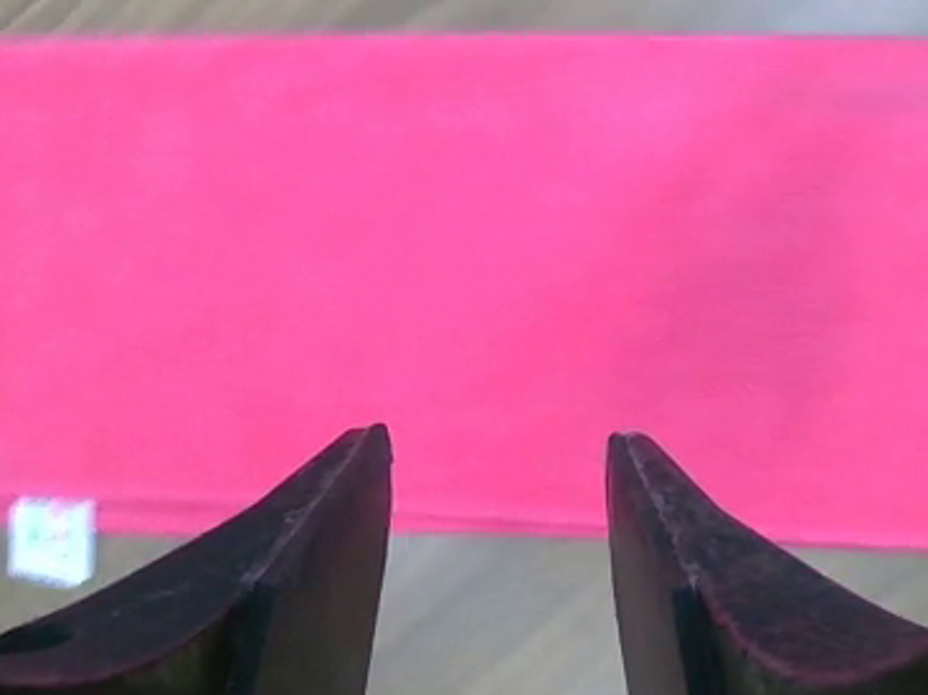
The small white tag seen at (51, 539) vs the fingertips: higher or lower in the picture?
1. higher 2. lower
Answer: 2. lower
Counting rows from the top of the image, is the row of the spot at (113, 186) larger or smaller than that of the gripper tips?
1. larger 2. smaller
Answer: 2. smaller
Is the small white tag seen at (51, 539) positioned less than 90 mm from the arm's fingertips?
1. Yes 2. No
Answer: 2. No
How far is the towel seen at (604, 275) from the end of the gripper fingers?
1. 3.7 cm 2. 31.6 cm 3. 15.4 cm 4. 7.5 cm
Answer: 3. 15.4 cm
